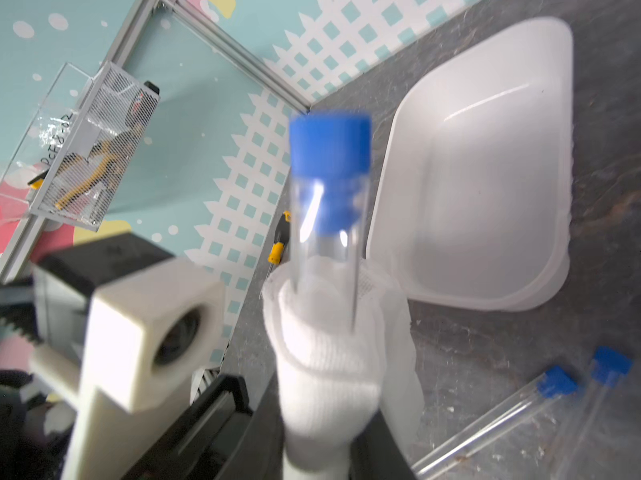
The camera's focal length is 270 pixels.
Q: Give the depth of the blue cap at <613, 365> relative to the camera.
(1) 17.2 centimetres
(2) 33.2 centimetres
A: 1
Q: Of the two, the white tray and the blue-capped test tube at <554, 384>, which one is farther back?
(1) the blue-capped test tube
(2) the white tray
A: 2
Q: how wide is the white tray, more than 7 centimetres?
(1) No
(2) Yes
A: 2
